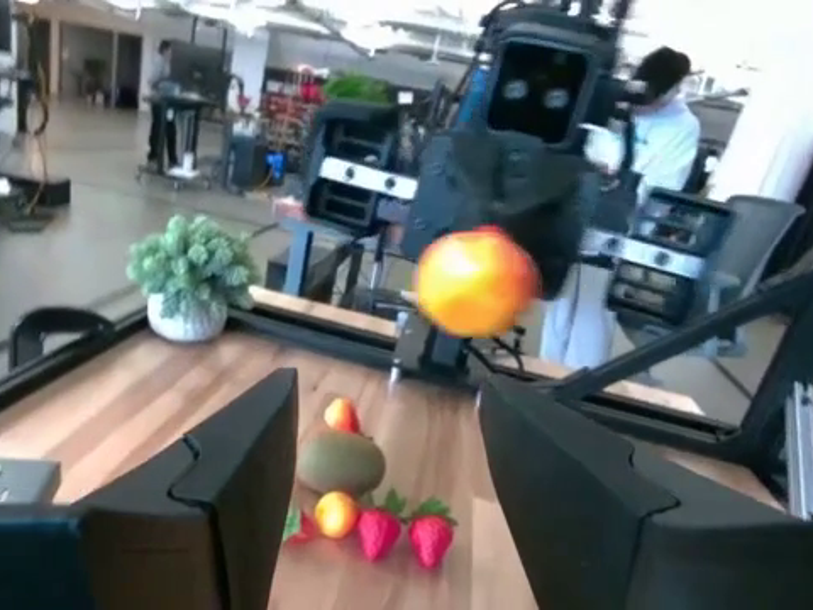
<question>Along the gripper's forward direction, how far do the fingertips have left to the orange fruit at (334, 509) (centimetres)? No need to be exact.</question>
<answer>23 cm</answer>
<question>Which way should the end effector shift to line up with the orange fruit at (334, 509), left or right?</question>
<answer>Left</answer>
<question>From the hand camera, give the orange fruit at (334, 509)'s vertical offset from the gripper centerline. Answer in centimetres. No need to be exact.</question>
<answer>22 cm down</answer>
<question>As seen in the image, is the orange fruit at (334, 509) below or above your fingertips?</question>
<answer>Below</answer>
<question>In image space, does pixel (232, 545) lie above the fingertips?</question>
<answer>No</answer>
